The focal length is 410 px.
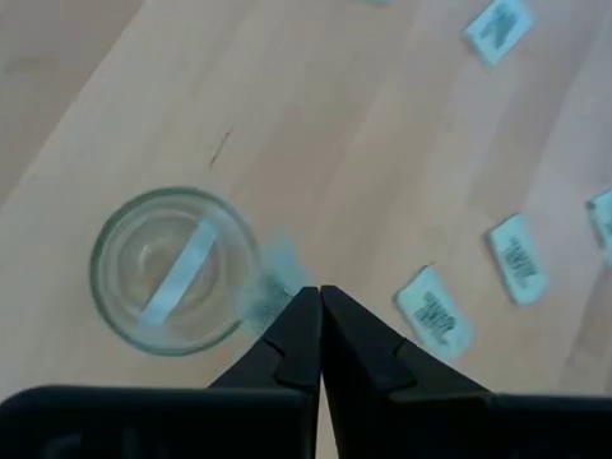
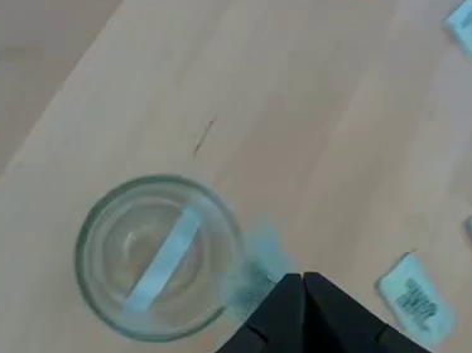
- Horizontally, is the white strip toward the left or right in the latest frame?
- Left
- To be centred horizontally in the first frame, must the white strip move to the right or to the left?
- Right
